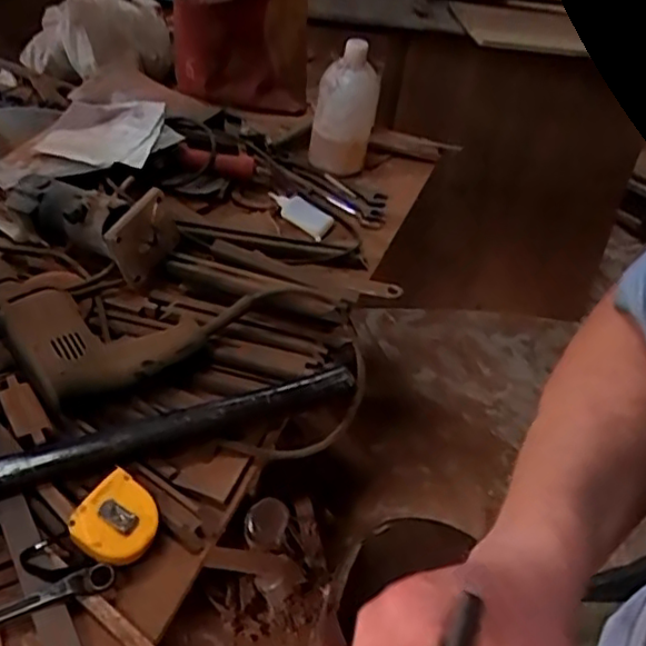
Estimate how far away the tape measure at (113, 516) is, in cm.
56.0
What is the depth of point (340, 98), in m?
1.027
